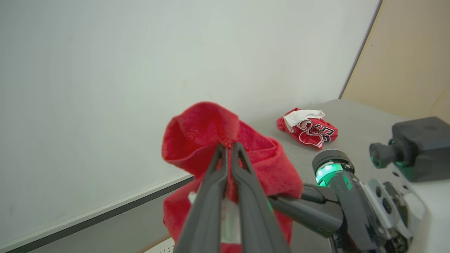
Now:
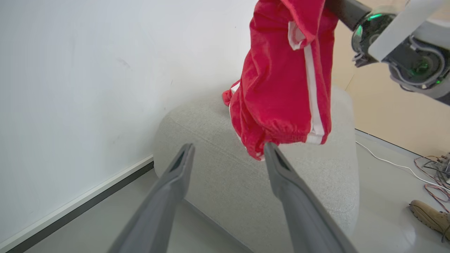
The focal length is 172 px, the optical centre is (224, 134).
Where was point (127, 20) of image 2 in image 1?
[215, 68]
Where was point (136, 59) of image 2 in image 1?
[217, 92]
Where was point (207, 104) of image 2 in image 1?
[264, 127]
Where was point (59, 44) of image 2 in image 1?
[177, 85]
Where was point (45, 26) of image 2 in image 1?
[172, 75]
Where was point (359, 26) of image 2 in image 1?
moved
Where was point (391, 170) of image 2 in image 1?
out of view
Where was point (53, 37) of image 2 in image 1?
[175, 82]
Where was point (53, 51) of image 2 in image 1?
[173, 89]
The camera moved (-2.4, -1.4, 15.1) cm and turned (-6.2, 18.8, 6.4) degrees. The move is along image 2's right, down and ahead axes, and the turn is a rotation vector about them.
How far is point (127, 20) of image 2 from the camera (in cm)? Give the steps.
Same point in image 1: (215, 68)
Lens distortion: too large to triangulate
Depth ≈ 41.0 cm
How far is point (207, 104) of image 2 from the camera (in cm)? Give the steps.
Same point in image 1: (264, 127)
Lens distortion: small
Without the rotation = (264, 127) rotated by (6.2, -18.8, -6.4) degrees = (205, 107)
Shift in y = 107 − 104 = 3 px, too small to triangulate
Depth ≈ 53.4 cm
